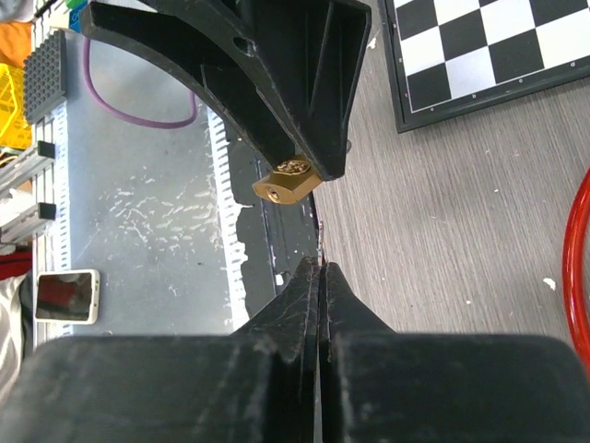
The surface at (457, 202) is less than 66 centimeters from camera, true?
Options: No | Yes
Yes
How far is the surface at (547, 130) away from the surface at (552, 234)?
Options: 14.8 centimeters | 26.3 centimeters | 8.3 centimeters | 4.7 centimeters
8.3 centimeters
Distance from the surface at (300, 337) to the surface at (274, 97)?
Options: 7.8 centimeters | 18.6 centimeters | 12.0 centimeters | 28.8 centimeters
12.0 centimeters
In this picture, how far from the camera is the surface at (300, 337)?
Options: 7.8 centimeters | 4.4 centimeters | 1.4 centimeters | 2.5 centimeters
7.8 centimeters
